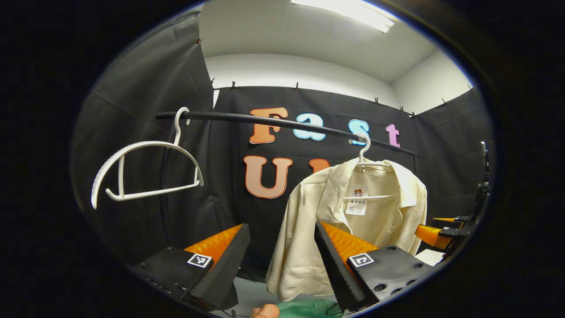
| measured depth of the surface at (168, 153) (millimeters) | 205 |
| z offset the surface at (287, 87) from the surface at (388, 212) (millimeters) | 883 |
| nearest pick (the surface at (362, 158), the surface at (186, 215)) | surface at (362, 158) |
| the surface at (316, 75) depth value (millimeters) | 1504 |
